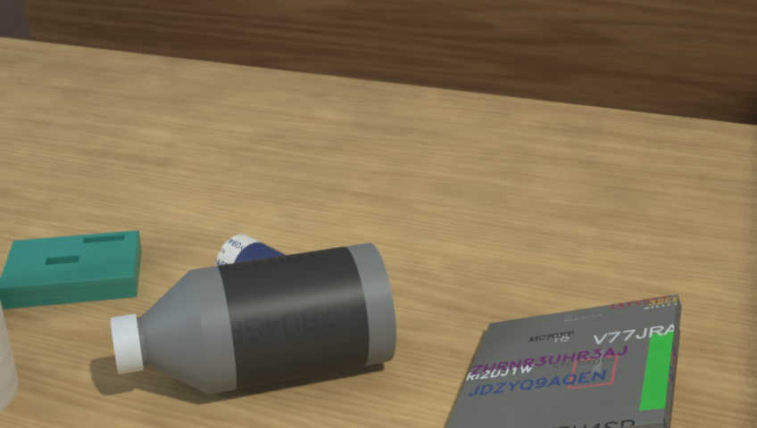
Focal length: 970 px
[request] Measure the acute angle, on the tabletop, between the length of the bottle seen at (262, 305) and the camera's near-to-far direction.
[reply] 74°
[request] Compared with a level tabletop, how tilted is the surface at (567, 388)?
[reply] 22°
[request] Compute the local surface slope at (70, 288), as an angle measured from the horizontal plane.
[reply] 90°
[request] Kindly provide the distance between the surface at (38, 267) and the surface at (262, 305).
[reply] 197 mm
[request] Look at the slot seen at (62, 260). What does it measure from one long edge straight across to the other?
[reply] 9 mm
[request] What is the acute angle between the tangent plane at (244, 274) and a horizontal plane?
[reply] 5°
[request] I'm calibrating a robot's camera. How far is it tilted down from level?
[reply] 28°
